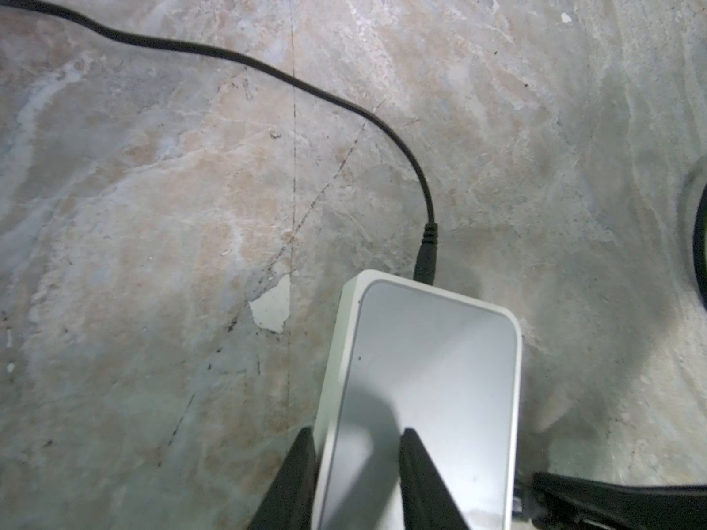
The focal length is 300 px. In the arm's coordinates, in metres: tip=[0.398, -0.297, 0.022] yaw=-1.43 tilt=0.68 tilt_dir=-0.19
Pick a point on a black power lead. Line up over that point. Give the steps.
Black power lead: at (182, 45)
Where the gripper would land: (352, 444)
Offset right in the image ≈ -0.066 m
Offset up in the image ≈ 0.143 m
Image right, in the arm's axes = (cos(yaw), sin(yaw)) = (cos(-1.43), sin(-1.43)) = (0.140, -0.990)
Image up, in the arm's axes = (-sin(yaw), cos(yaw)) = (0.990, 0.140)
Move = offset right * image right + offset up * image up = -0.066 * (0.140, -0.990) + 0.143 * (0.990, 0.140) = (0.132, 0.085) m
Target = tip + move = (0.398, -0.297) + (0.132, 0.085) = (0.530, -0.212) m
Distance to move = sqrt(0.132^2 + 0.085^2) = 0.157 m
Lined up before moving (within 0.02 m)? 0.157 >= 0.02, so no
